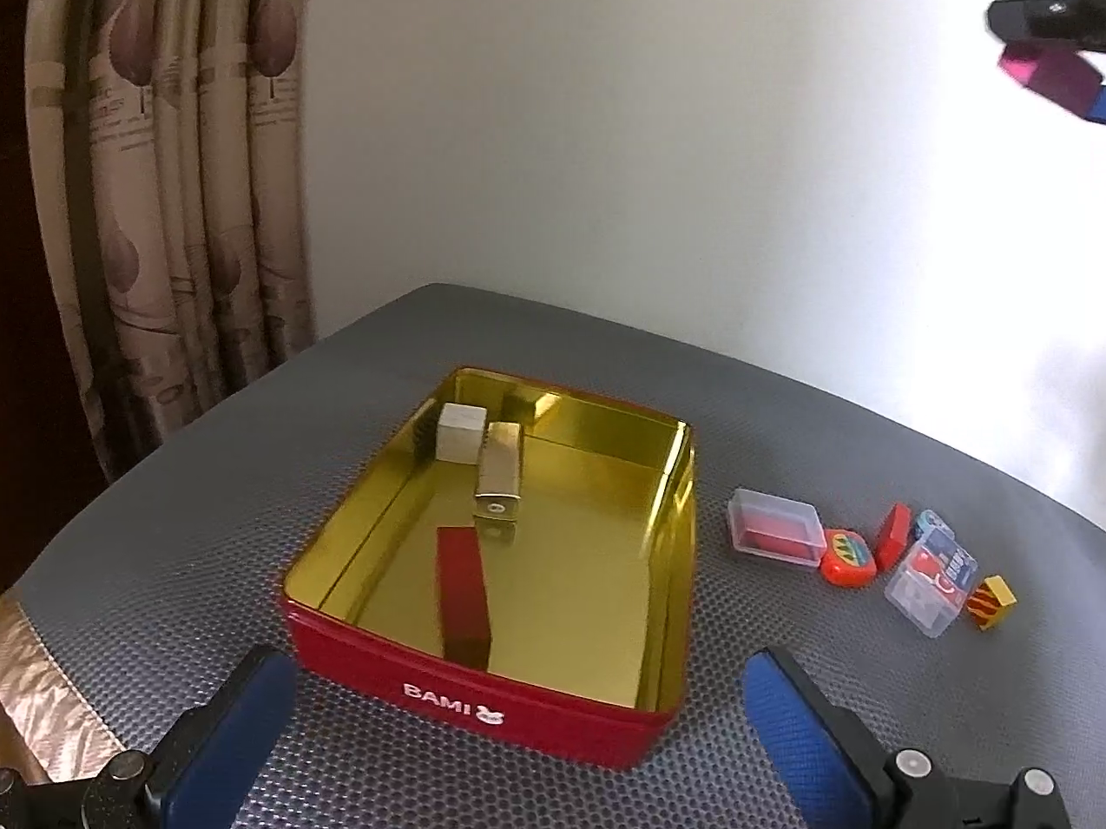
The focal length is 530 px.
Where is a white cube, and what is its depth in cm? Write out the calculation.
Location: (462, 424)
Edge pixels: (456, 462), (464, 405)
Size in the image = sqrt((464 - 456)**2 + (462 - 405)**2) = 58 px
Actual size ~ 4.1 cm
Distance from the camera = focal length * actual size / size in the image = 530 * 4.1 / 58 = 37.5 cm
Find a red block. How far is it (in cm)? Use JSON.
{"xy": [892, 542], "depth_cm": 34.9}
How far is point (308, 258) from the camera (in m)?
0.78
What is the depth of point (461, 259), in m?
0.69
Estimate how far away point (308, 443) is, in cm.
39.2
